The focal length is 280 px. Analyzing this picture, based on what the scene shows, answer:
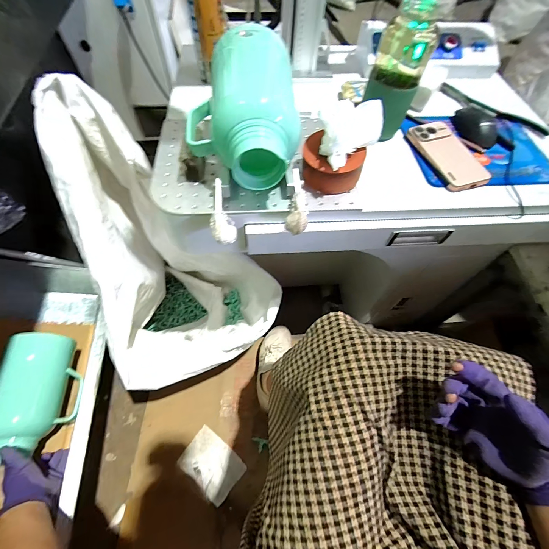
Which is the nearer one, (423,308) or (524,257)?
(524,257)

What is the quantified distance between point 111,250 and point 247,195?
1.261ft

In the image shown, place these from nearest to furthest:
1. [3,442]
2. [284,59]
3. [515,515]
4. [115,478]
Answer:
1. [515,515]
2. [284,59]
3. [3,442]
4. [115,478]

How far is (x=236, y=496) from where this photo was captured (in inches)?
27.62

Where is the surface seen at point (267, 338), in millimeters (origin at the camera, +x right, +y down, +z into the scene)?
(-22, 195, 843)

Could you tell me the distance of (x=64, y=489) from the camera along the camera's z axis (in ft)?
1.612

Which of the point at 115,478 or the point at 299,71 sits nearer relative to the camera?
the point at 299,71

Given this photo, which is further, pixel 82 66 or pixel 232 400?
pixel 82 66

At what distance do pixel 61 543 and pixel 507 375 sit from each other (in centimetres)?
74.6

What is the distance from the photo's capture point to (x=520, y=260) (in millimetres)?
554

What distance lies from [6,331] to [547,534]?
1.017 metres

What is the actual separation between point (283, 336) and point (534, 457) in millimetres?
595

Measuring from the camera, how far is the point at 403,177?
2.041 ft

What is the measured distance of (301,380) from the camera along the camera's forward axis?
0.441m

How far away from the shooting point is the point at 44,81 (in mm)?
605

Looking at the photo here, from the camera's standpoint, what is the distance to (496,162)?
0.518 metres

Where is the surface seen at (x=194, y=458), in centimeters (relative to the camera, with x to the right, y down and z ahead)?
(-21.2, 48.5, 73.2)

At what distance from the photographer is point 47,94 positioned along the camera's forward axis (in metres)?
0.614

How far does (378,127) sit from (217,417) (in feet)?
2.668

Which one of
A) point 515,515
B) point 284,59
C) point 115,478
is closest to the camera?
point 515,515

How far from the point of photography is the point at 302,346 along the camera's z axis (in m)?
0.494

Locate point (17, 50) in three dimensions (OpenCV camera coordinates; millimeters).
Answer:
(-529, -461, 573)

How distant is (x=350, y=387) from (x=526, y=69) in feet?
8.289
